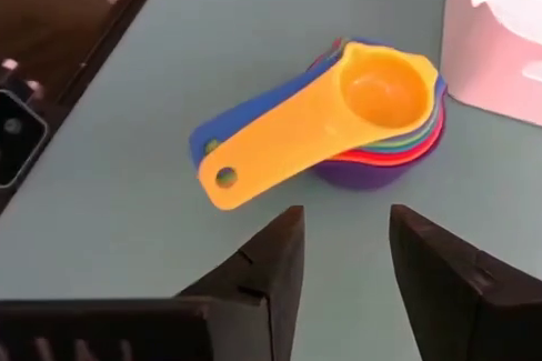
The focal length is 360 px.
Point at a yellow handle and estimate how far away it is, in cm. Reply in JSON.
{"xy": [365, 103], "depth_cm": 20.2}
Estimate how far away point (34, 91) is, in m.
0.215
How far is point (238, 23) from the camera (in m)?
0.285
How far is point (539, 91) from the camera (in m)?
0.252
